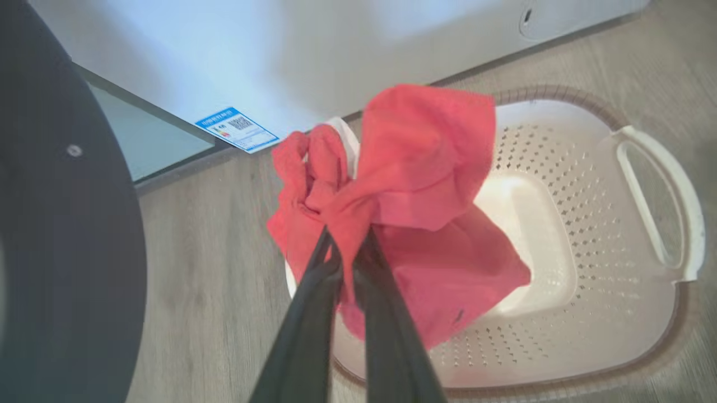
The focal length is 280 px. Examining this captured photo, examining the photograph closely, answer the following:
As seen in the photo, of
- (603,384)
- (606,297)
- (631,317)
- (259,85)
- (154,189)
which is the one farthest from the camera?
(154,189)

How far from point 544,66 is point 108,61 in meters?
0.517

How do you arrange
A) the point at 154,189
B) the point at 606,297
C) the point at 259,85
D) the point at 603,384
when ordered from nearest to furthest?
the point at 603,384 → the point at 606,297 → the point at 259,85 → the point at 154,189

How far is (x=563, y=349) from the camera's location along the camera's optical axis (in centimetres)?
22.8

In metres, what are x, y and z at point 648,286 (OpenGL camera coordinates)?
(0.218, -0.070, -0.194)

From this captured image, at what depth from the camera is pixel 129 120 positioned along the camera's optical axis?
0.351m

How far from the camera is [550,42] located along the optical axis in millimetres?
368

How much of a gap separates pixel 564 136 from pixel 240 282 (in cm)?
50.4

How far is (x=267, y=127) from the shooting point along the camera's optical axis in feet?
1.403

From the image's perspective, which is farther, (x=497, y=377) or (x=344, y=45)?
(x=344, y=45)

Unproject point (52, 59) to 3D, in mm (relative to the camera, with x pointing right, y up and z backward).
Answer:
(-199, 87, -169)

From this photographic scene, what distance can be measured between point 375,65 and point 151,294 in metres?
0.621

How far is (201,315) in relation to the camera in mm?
499

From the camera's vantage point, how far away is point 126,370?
7.53 inches

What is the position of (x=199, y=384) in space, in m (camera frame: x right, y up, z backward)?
(-0.273, -0.334, -0.467)

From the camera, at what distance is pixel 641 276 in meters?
0.203

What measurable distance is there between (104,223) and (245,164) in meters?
0.364

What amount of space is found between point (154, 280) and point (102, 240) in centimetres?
47.8

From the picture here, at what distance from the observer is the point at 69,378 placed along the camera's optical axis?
0.507 ft

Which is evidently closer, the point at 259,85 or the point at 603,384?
the point at 603,384

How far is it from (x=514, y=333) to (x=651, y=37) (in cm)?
41.8

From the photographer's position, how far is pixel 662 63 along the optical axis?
0.325m

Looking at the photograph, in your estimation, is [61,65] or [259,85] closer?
[61,65]
